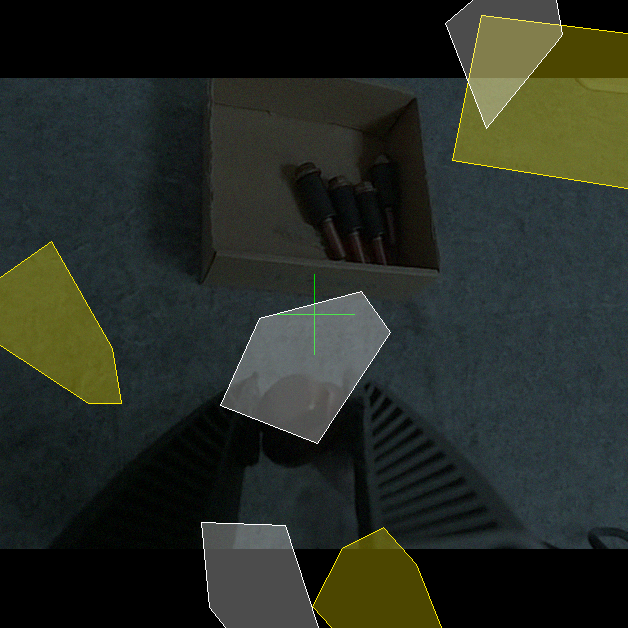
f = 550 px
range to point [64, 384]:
0.317m
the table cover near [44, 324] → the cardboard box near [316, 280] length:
0.167m
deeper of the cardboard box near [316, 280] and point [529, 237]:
Point [529, 237]
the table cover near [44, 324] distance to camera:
0.323m
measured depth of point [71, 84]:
0.381m
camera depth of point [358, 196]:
0.414m
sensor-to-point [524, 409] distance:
0.421m
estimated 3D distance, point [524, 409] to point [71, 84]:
0.400m
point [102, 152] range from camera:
0.372m
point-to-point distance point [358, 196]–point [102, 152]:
0.182m
